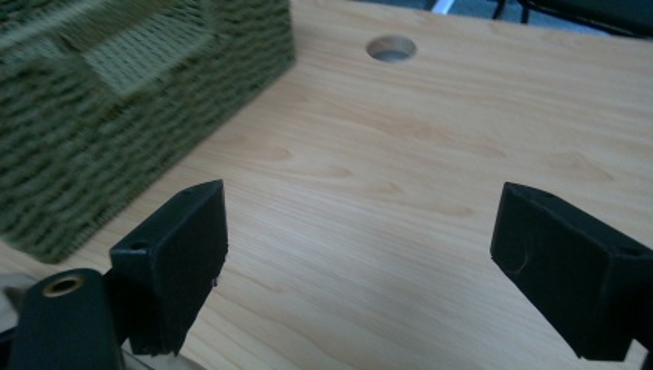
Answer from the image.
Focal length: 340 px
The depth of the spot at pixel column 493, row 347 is 16 cm.
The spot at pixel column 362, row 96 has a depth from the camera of 29 cm.
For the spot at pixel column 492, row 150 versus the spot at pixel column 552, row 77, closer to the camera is the spot at pixel column 492, row 150.
